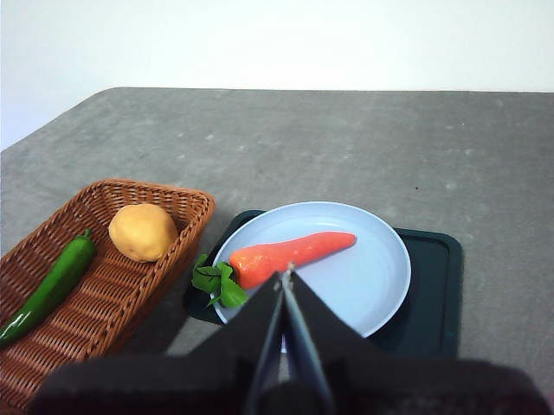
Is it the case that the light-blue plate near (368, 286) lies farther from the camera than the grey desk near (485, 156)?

no

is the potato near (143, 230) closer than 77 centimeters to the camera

yes

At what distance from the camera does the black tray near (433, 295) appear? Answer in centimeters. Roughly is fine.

about 37 centimeters

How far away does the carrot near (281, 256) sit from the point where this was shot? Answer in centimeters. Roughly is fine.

about 40 centimeters

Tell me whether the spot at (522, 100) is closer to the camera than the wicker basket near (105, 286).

no

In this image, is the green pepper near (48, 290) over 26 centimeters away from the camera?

yes

